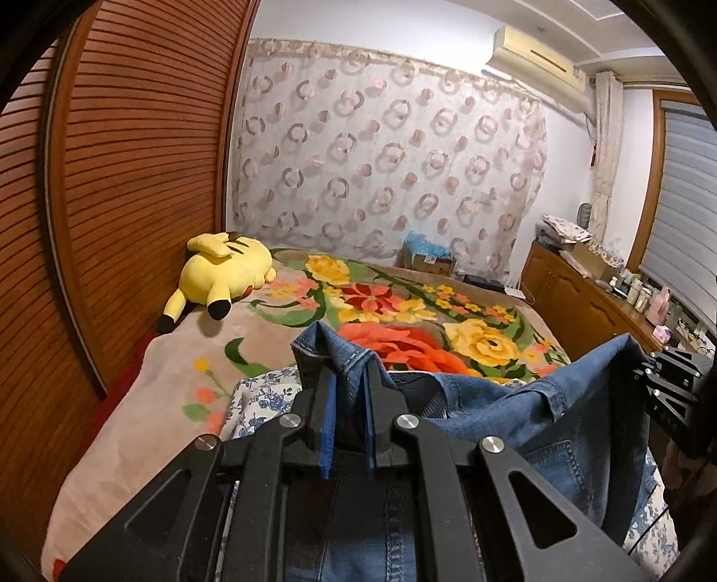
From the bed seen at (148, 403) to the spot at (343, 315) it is 0.62 m.
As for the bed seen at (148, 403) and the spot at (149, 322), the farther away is the spot at (149, 322).
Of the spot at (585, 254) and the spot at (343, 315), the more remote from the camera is the spot at (585, 254).
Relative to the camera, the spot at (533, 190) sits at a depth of 1.60 m.
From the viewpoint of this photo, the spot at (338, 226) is 1.85 m away.
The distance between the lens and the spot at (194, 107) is 0.54 m.
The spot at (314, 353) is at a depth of 0.12 m.
